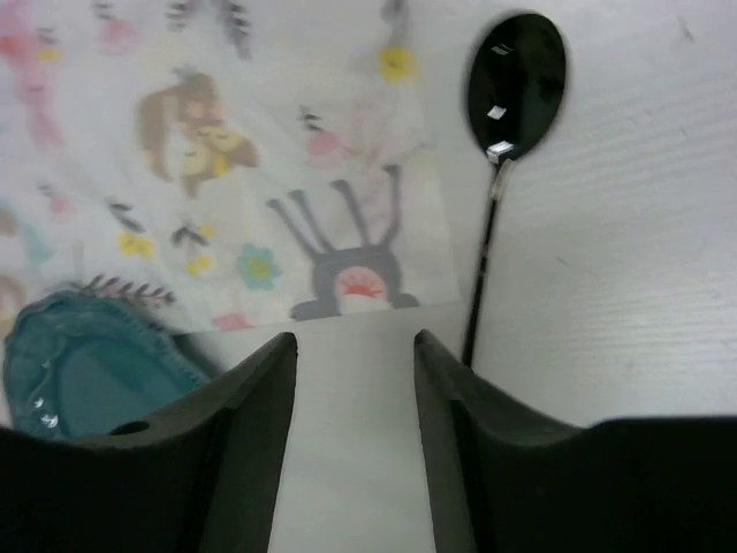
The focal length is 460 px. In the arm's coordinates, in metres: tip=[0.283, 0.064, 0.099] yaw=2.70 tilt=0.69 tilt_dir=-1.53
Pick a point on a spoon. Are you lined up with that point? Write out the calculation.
Spoon: at (518, 68)
Spot straight below the gripper: (422, 274)
Gap right in the picture ≈ 0.040 m
Gap up in the picture ≈ 0.091 m
Picture right, in the arm's axes = (cos(yaw), sin(yaw)) = (cos(2.70), sin(2.70)) = (-0.904, 0.427)
Picture up, in the arm's axes = (-sin(yaw), cos(yaw)) = (-0.427, -0.904)
Move = gap right * picture right + gap up * picture up = 0.040 * (-0.904, 0.427) + 0.091 * (-0.427, -0.904) = (-0.075, -0.065) m
Target = tip + move = (0.283, 0.064) + (-0.075, -0.065) = (0.208, -0.001) m
Distance to move = sqrt((-0.075)^2 + (-0.065)^2) = 0.099 m
Lined up (within 0.02 m)? 0.099 >= 0.02, so no
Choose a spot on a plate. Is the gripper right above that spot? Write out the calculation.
Plate: at (88, 368)
Spot straight below the gripper: (422, 274)
Gap right in the picture ≈ -0.247 m
Gap up in the picture ≈ -0.090 m
Picture right, in the arm's axes = (cos(yaw), sin(yaw)) = (cos(2.70), sin(2.70)) = (-0.904, 0.427)
Picture up, in the arm's axes = (-sin(yaw), cos(yaw)) = (-0.427, -0.904)
Move = gap right * picture right + gap up * picture up = -0.247 * (-0.904, 0.427) + (-0.090) * (-0.427, -0.904) = (0.262, -0.024) m
Target = tip + move = (0.283, 0.064) + (0.262, -0.024) = (0.545, 0.040) m
Distance to move = sqrt(0.262^2 + (-0.024)^2) = 0.263 m
Lined up (within 0.02 m)? 0.263 >= 0.02, so no
